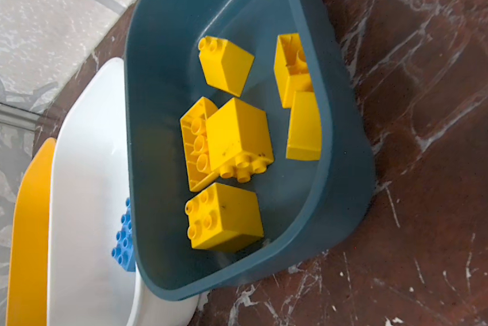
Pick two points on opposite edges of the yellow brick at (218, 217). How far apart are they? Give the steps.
Real size ≈ 4.8 cm
Edges: (188, 221), (259, 213)
Size in the image = √((259 − 188)² + (221 − 213)²) = 71 px
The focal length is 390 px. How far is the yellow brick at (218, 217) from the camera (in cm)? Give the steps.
Distance = focal length × real size ÷ size in the image = 390 × 4.8 ÷ 71 = 26.4 cm
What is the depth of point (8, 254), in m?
0.77
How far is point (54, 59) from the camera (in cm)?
68.2
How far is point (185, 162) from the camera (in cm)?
31.5
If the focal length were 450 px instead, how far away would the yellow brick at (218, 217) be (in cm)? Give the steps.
Distance = focal length × real size ÷ size in the image = 450 × 4.8 ÷ 71 = 30.4 cm
